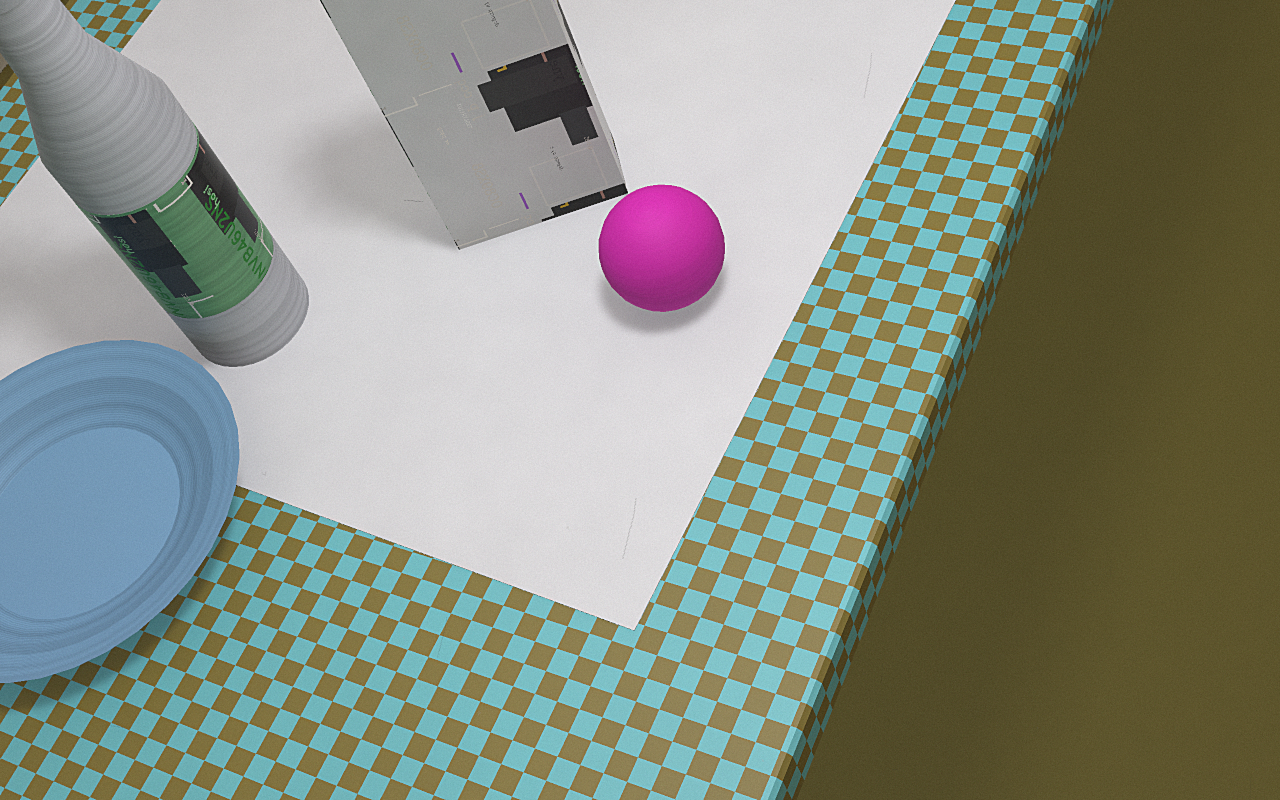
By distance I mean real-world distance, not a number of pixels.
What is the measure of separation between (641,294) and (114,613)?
0.865ft

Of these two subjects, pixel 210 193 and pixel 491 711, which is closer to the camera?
pixel 491 711

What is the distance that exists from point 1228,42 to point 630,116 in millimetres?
1173

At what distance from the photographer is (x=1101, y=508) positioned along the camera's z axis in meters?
1.512

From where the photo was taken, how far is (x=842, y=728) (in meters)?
1.461

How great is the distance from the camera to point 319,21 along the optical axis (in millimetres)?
904

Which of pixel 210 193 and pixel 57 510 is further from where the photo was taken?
pixel 57 510

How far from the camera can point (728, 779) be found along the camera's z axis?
61.1 centimetres

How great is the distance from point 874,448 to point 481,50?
23.2cm

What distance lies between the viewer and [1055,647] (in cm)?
145.2

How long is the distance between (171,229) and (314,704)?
20.9 centimetres

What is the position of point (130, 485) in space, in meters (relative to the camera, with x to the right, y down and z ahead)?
(-0.232, 0.039, 0.754)

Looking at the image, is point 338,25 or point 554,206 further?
point 554,206

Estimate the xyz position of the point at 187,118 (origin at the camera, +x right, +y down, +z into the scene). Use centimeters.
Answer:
(-19.1, -11.9, 69.8)

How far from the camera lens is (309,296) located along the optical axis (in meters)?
0.795

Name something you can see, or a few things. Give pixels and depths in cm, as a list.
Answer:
- plate (104,496): 75.5 cm

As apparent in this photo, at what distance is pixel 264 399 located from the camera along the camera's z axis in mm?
767

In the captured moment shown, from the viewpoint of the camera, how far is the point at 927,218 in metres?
0.728
